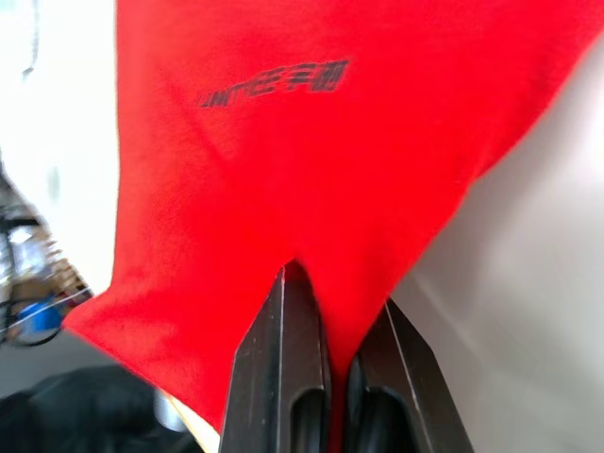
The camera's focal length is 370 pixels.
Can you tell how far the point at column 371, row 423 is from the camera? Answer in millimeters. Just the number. 59
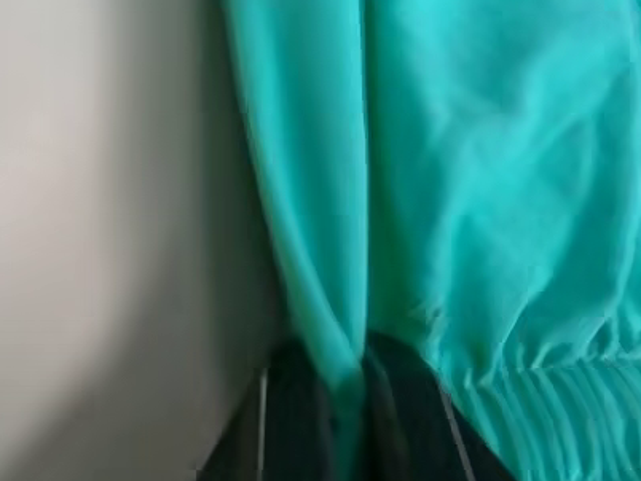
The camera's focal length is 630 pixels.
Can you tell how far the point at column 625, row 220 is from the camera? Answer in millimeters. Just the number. 134
